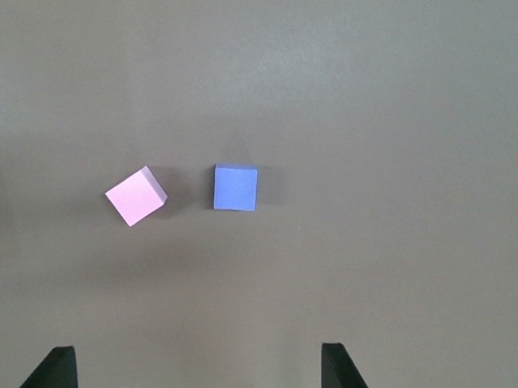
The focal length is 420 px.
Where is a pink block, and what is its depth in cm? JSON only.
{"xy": [137, 196], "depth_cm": 59.1}
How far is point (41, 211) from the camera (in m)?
0.656
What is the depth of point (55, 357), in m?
0.141
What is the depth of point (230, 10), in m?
0.603
